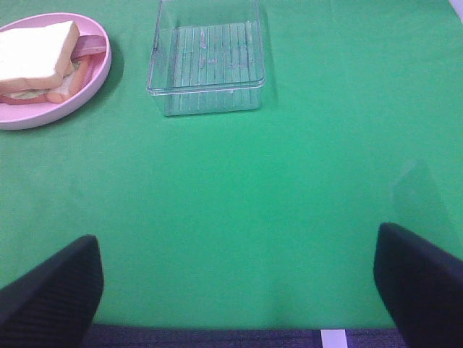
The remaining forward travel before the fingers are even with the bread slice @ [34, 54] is 15 in.
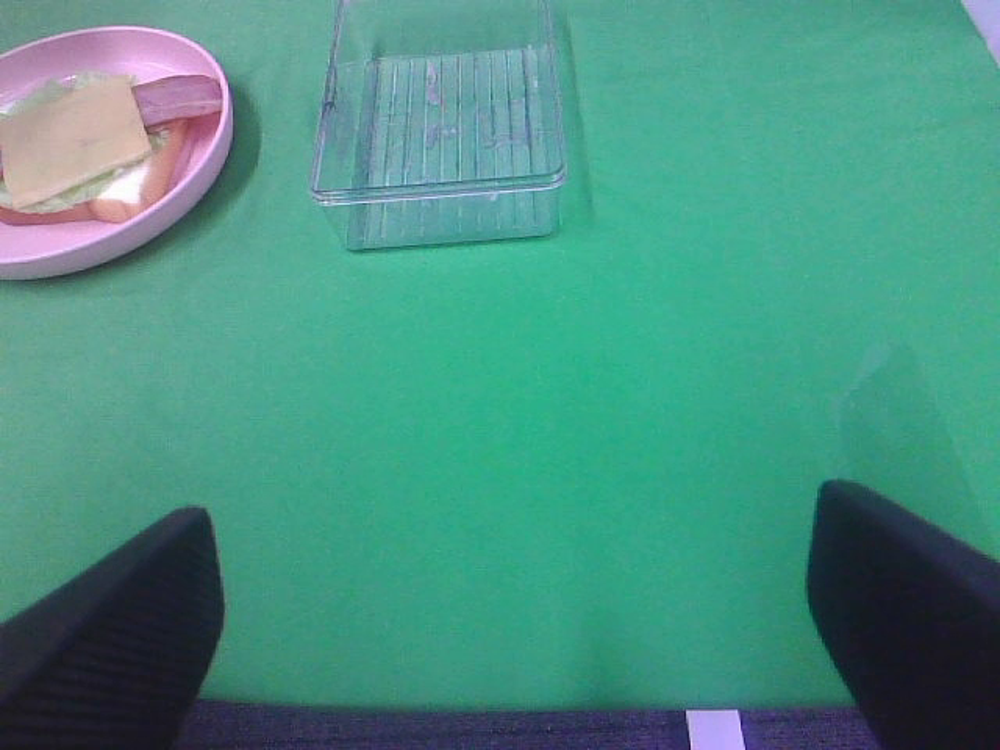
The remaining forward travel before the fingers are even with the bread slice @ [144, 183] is 14 in.
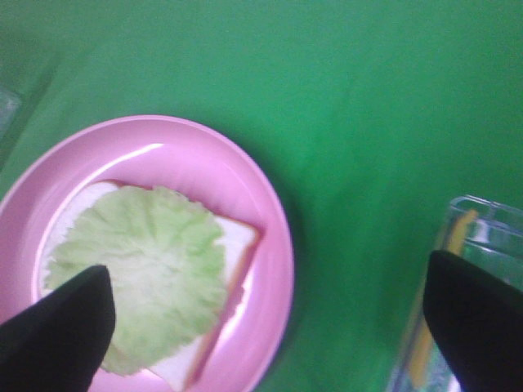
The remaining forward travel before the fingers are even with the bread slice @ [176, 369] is 4 in.
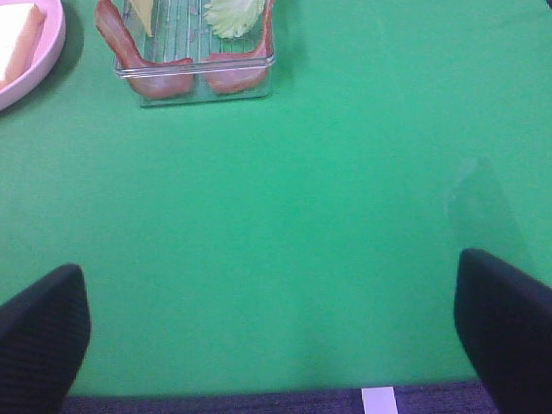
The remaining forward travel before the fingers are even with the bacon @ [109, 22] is 12 in.
